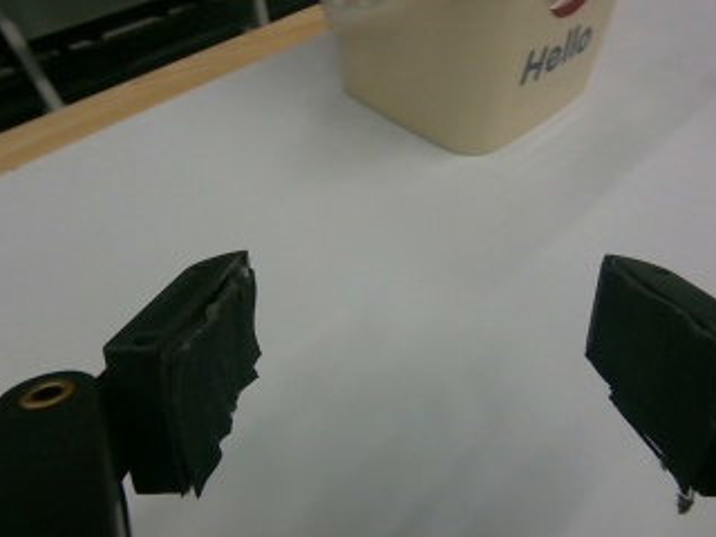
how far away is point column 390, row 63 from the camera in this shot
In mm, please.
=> Around 304 millimetres
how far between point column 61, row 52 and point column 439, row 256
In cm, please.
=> Around 221.8 centimetres
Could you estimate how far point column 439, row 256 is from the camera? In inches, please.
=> Around 9.9 inches
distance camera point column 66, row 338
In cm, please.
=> Around 23.5 centimetres
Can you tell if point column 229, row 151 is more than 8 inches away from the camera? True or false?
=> True
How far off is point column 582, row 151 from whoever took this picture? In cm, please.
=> Around 30.3 centimetres
